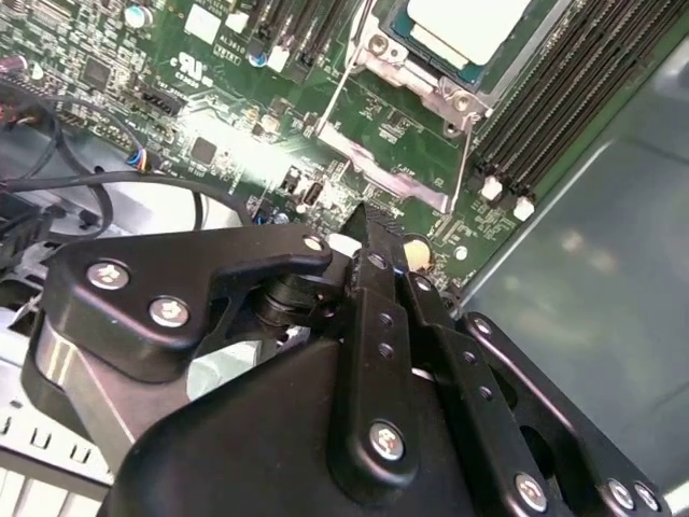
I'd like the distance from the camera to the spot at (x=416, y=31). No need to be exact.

0.18 meters

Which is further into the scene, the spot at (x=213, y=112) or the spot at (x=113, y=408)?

the spot at (x=213, y=112)

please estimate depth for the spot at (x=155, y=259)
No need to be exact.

0.08 meters

